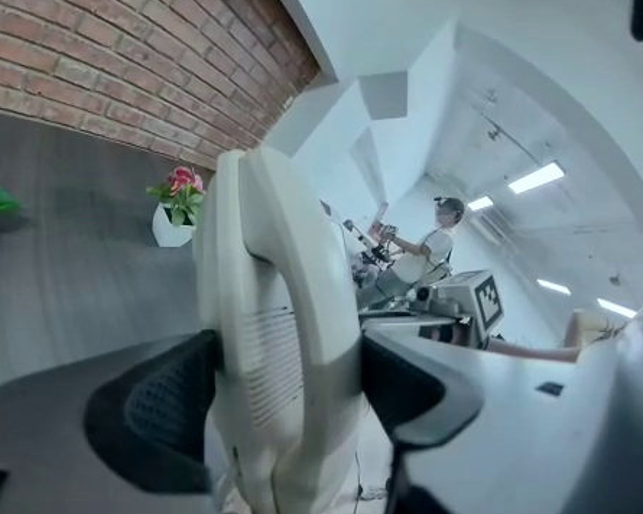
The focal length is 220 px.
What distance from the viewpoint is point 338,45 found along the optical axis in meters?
0.608

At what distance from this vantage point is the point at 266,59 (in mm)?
591

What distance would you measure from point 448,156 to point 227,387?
16.067 feet

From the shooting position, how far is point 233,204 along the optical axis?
0.103 meters

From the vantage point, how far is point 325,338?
94mm

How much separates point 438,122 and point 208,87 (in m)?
3.144

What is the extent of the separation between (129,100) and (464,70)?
9.861ft

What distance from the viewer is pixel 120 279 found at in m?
0.244

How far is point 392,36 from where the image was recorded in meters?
0.670

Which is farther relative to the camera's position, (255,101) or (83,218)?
(255,101)

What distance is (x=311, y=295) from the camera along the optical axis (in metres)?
0.096

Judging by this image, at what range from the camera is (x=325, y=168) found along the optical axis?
1164mm

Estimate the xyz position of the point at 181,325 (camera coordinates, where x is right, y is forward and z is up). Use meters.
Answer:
(-0.207, 0.287, -0.110)

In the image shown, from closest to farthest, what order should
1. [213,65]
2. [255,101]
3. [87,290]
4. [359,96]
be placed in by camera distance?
[87,290]
[213,65]
[255,101]
[359,96]

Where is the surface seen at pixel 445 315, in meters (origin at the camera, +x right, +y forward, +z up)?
(0.155, 0.262, -0.075)

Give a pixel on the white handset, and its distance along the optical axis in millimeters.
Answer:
[276,345], 112 millimeters

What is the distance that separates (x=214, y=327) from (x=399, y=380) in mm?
88

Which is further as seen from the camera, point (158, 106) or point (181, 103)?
point (181, 103)
